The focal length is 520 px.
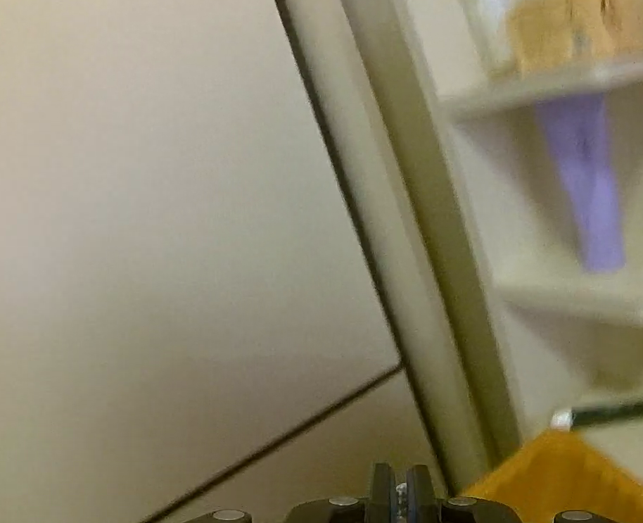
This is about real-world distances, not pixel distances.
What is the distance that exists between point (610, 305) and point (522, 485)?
0.472ft

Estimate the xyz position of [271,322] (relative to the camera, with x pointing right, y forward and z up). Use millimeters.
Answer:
(-49, 512, -59)

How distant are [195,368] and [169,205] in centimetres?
15.2

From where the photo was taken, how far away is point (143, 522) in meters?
0.45

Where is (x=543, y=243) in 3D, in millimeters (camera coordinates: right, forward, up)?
(161, 362, 16)

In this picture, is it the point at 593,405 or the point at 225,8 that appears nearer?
the point at 593,405

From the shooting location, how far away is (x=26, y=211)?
411 millimetres

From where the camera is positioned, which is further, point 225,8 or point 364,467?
point 364,467

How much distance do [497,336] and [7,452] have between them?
437 mm

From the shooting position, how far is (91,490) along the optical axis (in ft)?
1.42

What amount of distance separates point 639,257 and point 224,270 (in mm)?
352

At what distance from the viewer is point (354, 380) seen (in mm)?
557

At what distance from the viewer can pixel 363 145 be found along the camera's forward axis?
500 millimetres

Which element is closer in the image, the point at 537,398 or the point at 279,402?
the point at 537,398

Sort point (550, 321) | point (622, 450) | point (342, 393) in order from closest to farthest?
point (622, 450)
point (550, 321)
point (342, 393)

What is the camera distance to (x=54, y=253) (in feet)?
1.38

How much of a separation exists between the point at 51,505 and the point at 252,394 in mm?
233

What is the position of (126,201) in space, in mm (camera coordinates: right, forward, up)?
(-175, 448, 58)

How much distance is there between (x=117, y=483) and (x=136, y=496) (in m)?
0.02

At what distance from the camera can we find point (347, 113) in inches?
19.71

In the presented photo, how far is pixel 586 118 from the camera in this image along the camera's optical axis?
10.98 inches

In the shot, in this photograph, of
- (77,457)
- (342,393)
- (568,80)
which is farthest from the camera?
(342,393)

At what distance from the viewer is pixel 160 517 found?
1.512ft
